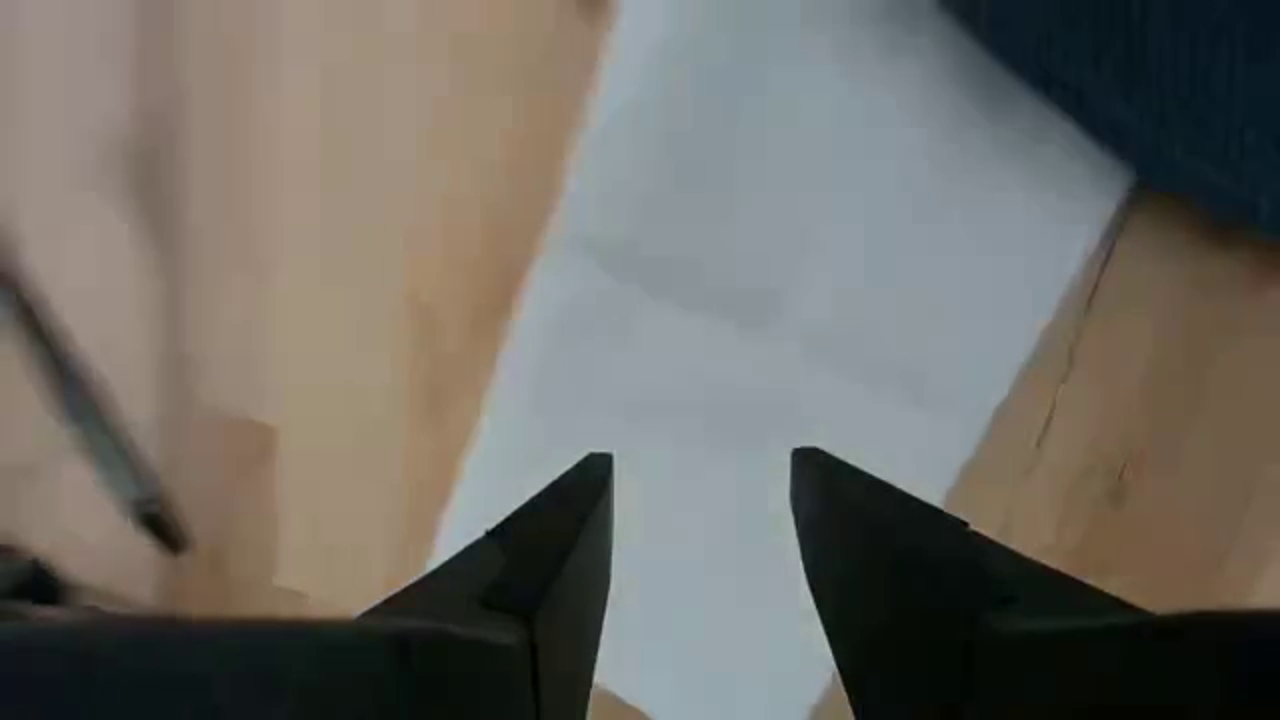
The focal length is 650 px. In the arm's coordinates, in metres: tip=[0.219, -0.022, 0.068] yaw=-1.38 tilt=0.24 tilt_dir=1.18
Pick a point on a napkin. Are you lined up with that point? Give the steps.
Napkin: at (801, 301)
Where the gripper would land: (738, 372)
Gap right in the picture ≈ 0.017 m
Gap up in the picture ≈ 0.021 m
Picture right, in the arm's axes = (cos(yaw), sin(yaw)) = (cos(-1.38), sin(-1.38)) = (0.190, -0.982)
Picture up, in the arm's axes = (-sin(yaw), cos(yaw)) = (0.982, 0.190)
Move = gap right * picture right + gap up * picture up = 0.017 * (0.190, -0.982) + 0.021 * (0.982, 0.190) = (0.024, -0.013) m
Goal = tip + move = (0.219, -0.022) + (0.024, -0.013) = (0.243, -0.035) m
Length of the move = sqrt(0.024^2 + (-0.013)^2) = 0.027 m
Lined up (within 0.02 m)? 0.027 >= 0.02, so no
